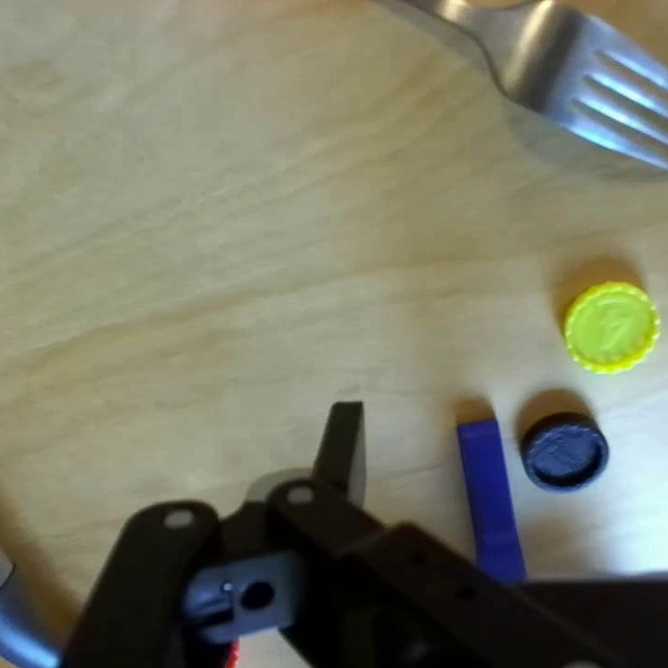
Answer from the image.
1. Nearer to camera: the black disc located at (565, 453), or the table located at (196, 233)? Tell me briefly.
The table, I think.
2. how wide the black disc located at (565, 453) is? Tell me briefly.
Probably around 3.0 centimeters.
